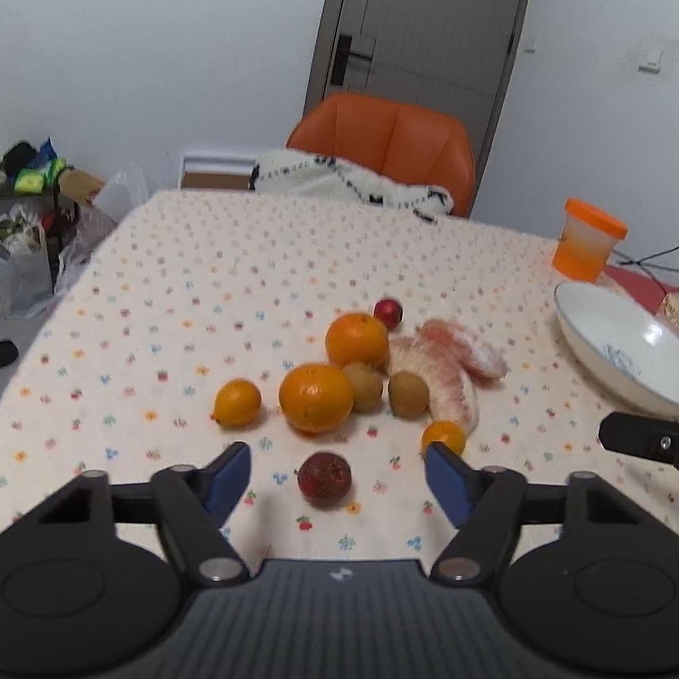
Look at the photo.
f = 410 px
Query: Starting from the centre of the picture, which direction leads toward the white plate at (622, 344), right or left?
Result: right
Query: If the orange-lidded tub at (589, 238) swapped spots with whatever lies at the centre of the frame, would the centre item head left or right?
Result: right
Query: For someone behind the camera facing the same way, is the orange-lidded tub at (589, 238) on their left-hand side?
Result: no
